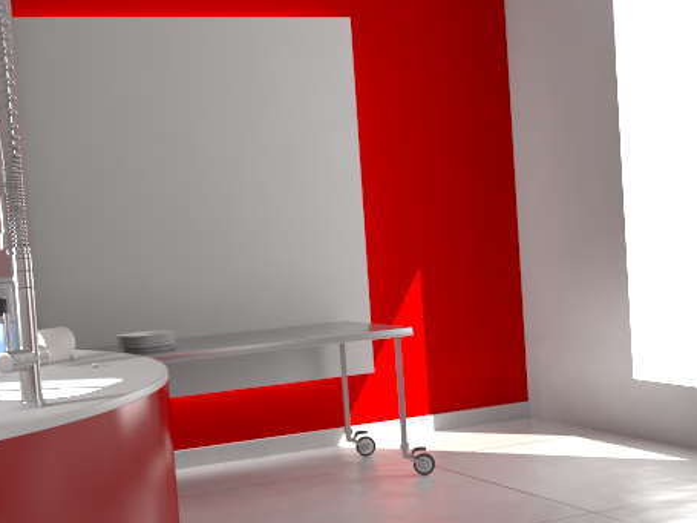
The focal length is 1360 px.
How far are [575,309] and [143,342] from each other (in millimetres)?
2475

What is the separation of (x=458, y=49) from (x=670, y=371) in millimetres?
2097

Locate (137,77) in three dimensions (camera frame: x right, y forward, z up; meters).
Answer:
(-0.99, 6.42, 0.86)

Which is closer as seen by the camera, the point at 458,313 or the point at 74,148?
the point at 74,148

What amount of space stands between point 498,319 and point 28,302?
204 inches

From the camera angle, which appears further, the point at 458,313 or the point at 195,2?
the point at 458,313

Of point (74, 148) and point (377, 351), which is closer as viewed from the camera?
point (74, 148)

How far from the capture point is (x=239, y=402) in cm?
696

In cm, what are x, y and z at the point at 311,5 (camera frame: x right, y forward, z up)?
(-19, 712, 133)

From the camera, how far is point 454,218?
748 centimetres

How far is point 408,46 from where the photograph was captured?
736cm

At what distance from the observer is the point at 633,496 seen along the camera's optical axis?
17.9 feet

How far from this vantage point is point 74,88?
6.30 m

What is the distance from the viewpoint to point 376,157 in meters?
7.28

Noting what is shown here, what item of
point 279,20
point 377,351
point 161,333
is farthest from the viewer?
point 377,351

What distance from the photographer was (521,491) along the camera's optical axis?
18.7 ft

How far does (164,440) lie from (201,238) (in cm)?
360

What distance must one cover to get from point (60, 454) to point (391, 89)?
16.5 feet

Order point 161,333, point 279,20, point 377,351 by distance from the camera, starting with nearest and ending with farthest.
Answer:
point 161,333
point 279,20
point 377,351

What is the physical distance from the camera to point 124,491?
2720 mm

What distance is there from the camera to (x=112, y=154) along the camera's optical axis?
6.37 meters

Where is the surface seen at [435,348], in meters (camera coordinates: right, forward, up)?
(0.48, 7.43, -0.48)

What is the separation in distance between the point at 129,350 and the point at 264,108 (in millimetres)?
1471
